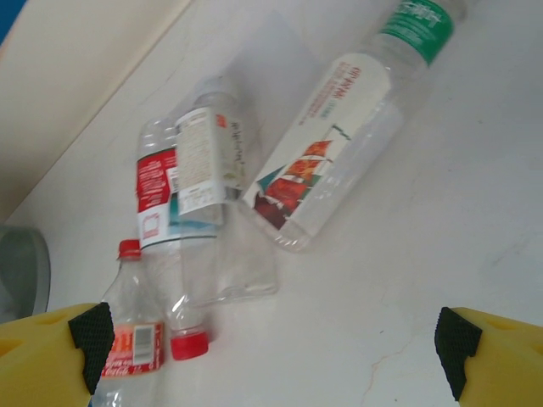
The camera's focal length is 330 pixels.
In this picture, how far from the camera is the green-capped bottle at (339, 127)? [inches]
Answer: About 7.8 inches.
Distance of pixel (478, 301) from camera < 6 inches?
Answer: No.
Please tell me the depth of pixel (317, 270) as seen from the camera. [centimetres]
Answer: About 26.0 centimetres.
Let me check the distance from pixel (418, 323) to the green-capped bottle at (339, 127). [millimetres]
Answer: About 135 millimetres.
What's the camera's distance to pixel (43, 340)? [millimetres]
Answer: About 69 millimetres.
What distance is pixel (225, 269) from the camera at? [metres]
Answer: About 0.311 metres.
